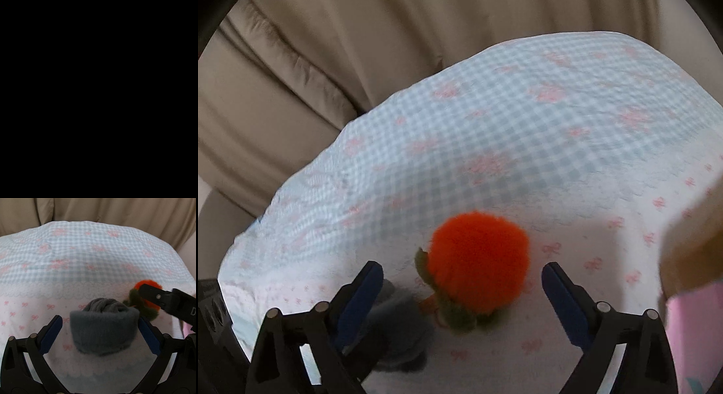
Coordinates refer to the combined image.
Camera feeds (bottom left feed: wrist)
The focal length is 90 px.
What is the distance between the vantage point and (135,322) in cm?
10.2

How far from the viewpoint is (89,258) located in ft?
0.783

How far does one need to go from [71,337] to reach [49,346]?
2.97 inches

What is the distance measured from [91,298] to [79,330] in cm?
9.9

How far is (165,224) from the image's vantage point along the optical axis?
1.341 ft

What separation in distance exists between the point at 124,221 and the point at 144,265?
36.2 cm

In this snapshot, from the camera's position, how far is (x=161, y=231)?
0.474 metres

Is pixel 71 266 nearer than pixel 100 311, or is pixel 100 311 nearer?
pixel 100 311

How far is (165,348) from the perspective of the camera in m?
0.051

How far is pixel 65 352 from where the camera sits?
0.426ft

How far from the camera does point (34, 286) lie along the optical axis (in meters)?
0.172

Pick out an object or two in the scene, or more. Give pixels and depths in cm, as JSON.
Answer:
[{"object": "grey sock roll", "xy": [104, 330], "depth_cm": 9.4}, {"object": "gingham bedsheet", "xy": [85, 261], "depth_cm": 22.9}]

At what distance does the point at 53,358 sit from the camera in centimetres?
11.8

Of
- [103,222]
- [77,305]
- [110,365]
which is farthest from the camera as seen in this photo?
[103,222]

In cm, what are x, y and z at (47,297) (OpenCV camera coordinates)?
(-10.2, 0.4, 17.0)

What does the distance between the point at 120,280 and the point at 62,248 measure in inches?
7.57

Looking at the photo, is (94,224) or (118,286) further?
(94,224)

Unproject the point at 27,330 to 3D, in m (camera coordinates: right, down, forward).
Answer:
(-0.133, 0.067, 0.129)
